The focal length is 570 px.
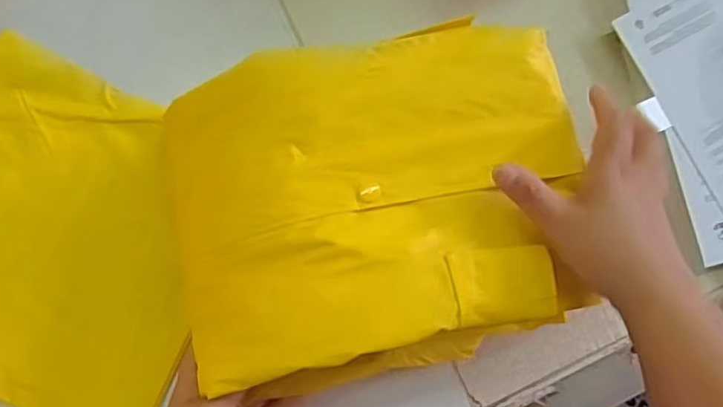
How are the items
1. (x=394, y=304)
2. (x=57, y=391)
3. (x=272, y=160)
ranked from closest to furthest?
(x=394, y=304) < (x=272, y=160) < (x=57, y=391)

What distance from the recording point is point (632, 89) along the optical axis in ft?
1.806

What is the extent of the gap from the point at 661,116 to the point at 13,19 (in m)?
0.559

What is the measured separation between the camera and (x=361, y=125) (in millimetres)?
385

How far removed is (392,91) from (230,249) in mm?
149

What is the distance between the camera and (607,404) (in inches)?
21.03

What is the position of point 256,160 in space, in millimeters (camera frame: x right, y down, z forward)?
(-70, -27, 376)

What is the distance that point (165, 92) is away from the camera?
48.0 cm

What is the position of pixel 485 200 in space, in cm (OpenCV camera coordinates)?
(8.0, -0.1, 38.5)

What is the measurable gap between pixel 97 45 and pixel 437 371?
0.393 m

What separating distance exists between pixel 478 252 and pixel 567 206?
59mm

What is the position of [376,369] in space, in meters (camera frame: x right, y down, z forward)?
(0.010, 0.122, 0.412)

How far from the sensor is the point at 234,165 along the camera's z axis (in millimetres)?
376

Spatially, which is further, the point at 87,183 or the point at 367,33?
the point at 367,33

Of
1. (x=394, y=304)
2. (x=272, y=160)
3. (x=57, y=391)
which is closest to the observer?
(x=394, y=304)

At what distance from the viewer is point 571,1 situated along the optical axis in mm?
565

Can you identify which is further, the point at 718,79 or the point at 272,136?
the point at 718,79

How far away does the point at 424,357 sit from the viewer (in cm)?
42.4

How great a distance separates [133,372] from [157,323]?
0.042 metres

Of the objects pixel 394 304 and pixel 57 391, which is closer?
pixel 394 304

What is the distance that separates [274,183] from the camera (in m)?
0.371

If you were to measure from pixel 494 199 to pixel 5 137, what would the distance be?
383 millimetres

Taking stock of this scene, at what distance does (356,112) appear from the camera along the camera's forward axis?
38.7cm
